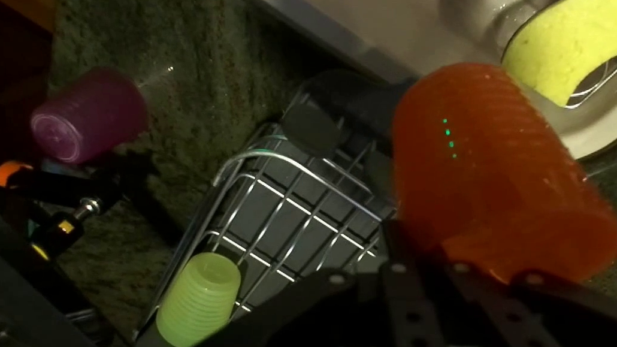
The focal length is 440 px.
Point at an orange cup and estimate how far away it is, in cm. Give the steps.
Pixel: (488, 150)
Endpoints: (418, 247), (559, 139)
Size in pixels = √((559 − 418)² + (247 − 139)²) = 178 px
Physical size ≈ 6.0 cm
Depth = focal length × physical size ÷ size in pixels = 440 × 6.0 ÷ 178 = 14.8 cm
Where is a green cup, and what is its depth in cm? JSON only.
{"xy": [199, 301], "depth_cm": 43.5}
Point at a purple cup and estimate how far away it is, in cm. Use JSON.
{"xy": [89, 115], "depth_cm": 39.5}
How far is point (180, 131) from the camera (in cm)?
45.8
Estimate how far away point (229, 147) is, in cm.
45.1
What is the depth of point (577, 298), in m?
0.112
